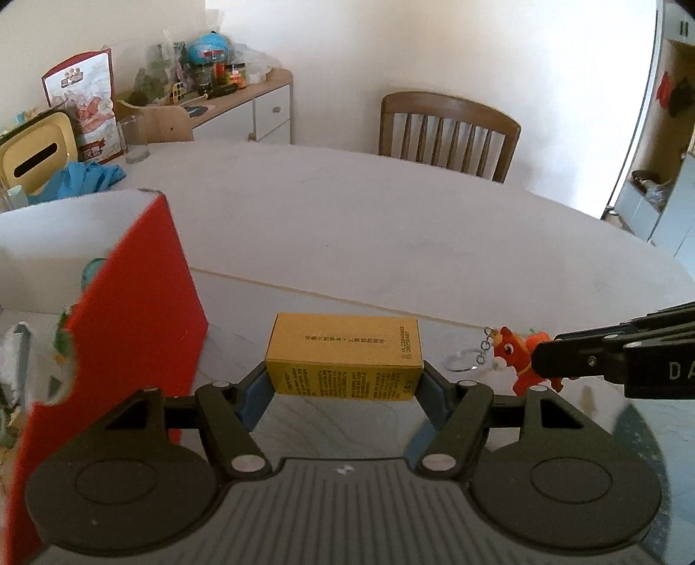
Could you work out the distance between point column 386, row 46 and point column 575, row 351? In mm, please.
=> Roughly 1049 mm.
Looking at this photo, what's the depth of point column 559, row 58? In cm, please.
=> 67 cm from the camera.
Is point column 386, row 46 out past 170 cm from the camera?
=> no
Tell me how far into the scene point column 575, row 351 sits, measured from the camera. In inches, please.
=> Roughly 5 in from the viewpoint.
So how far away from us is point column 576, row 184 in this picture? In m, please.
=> 0.96 m from the camera.
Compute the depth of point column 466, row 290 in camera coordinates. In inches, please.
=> 10 in or so.
